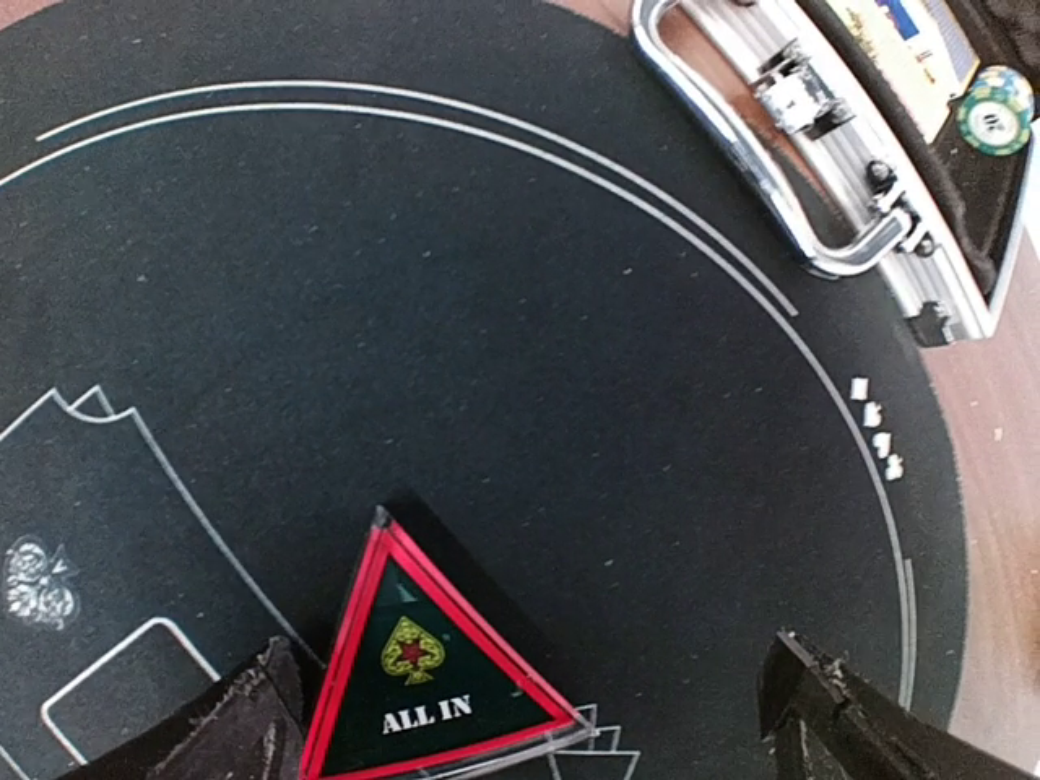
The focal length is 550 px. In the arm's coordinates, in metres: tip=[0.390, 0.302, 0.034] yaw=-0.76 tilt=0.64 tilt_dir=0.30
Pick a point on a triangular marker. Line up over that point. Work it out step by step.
Triangular marker: at (431, 667)
Where the gripper would land: (511, 655)
Error right in the picture ~ -0.018 m
Error up in the picture ~ 0.000 m
Picture right, in the arm's axes = (cos(yaw), sin(yaw)) = (cos(-0.76), sin(-0.76)) = (0.725, -0.689)
Picture up, in the arm's axes = (-sin(yaw), cos(yaw)) = (0.689, 0.725)
Move = error right * picture right + error up * picture up = -0.018 * (0.725, -0.689) + 0.000 * (0.689, 0.725) = (-0.013, 0.012) m
Goal = tip + move = (0.390, 0.302) + (-0.013, 0.012) = (0.377, 0.314) m
Length of the move = sqrt((-0.013)**2 + 0.012**2) = 0.018 m
Lined up before moving (within 0.02 m)? 0.018 < 0.02, so yes
